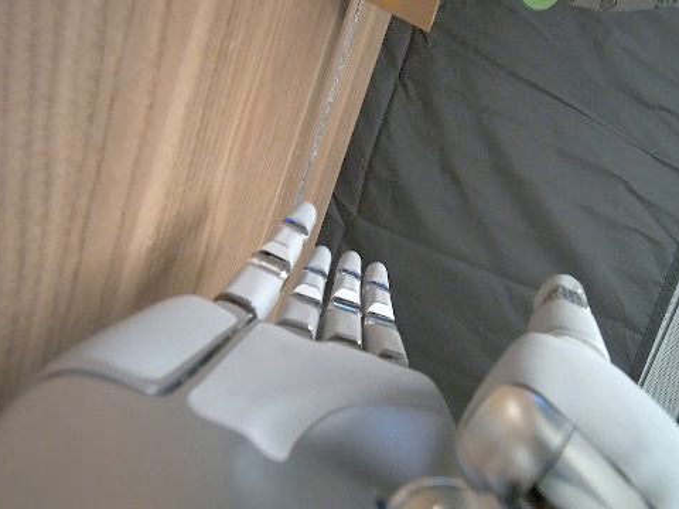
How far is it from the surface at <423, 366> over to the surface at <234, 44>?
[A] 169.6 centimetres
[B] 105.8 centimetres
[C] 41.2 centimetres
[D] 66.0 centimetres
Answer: D
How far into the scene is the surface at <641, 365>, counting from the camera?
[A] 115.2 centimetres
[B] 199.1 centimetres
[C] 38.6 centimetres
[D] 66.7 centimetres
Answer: D
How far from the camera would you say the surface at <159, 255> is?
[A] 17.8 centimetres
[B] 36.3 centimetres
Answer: A
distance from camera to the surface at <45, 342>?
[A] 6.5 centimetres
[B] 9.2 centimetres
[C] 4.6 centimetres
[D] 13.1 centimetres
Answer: D
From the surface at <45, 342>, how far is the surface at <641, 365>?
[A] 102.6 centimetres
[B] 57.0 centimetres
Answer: A
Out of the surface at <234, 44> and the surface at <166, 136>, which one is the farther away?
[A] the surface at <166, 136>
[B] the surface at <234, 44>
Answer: B
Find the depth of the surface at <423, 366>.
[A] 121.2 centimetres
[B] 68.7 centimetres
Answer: B
